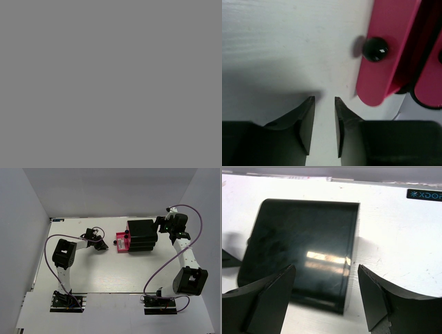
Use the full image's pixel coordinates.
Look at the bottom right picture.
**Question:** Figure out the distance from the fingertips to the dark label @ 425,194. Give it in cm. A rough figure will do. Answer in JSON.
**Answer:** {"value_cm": 42}

